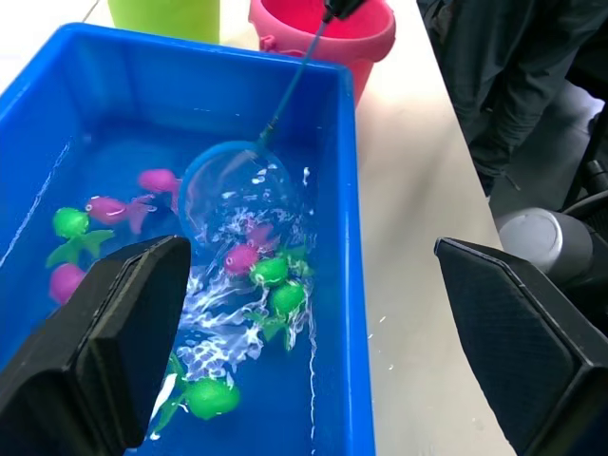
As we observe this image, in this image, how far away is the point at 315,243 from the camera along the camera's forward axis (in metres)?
0.214

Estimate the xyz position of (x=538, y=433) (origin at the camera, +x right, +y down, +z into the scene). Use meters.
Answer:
(0.039, 0.034, 0.061)

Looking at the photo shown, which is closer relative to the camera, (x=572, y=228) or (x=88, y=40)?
(x=88, y=40)

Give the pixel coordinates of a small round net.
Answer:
[238,194]

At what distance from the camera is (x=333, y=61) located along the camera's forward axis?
0.245 m

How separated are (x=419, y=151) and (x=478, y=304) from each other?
0.270 metres

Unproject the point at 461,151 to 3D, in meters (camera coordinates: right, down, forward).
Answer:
(0.142, -0.072, 0.331)

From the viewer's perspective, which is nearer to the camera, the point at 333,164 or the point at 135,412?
the point at 135,412

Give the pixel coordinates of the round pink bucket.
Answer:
(328,33)

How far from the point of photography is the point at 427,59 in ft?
1.361

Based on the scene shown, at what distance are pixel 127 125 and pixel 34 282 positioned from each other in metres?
0.125

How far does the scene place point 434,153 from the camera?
327 mm

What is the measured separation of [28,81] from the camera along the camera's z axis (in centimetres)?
19.0

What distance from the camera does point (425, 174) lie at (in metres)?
0.310

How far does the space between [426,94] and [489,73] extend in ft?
2.151

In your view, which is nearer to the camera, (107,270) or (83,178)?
(107,270)

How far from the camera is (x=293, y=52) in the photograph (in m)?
0.246

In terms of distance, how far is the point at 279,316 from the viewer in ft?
0.627

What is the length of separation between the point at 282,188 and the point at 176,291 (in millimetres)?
151
